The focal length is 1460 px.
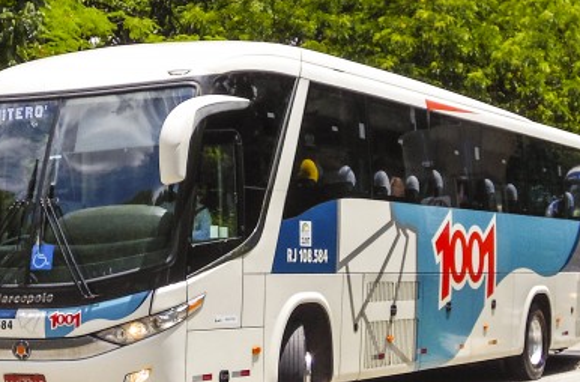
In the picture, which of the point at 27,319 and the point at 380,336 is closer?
the point at 27,319

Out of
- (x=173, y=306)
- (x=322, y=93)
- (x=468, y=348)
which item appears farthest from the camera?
(x=468, y=348)

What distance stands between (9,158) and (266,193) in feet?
7.12

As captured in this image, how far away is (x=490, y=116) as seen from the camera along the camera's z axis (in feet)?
59.0

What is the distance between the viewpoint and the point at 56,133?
11907 mm

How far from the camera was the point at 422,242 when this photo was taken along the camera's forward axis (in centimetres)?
1555

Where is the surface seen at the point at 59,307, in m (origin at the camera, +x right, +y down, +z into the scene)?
(-1.81, 0.91, 11.38)

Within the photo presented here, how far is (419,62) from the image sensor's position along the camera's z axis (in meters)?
35.5

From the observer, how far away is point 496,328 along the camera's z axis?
58.7ft

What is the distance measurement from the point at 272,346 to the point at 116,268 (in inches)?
70.4

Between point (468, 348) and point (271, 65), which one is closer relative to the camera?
point (271, 65)

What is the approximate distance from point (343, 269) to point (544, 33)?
79.8 ft

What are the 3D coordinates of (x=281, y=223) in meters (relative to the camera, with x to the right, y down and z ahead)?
(-0.07, 0.28, 12.64)

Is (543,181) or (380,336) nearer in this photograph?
(380,336)

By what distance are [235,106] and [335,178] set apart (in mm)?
1973

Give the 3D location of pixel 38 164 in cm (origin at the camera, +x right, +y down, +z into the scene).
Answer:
(-205, -21, 1183)

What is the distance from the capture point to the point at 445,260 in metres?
16.2

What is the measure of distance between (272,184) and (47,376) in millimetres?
2561

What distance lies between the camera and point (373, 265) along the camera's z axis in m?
14.3

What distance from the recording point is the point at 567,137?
21.2 m

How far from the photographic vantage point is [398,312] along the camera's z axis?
49.3ft

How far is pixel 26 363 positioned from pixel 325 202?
331cm

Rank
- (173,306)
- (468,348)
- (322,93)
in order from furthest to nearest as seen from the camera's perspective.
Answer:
(468,348) → (322,93) → (173,306)
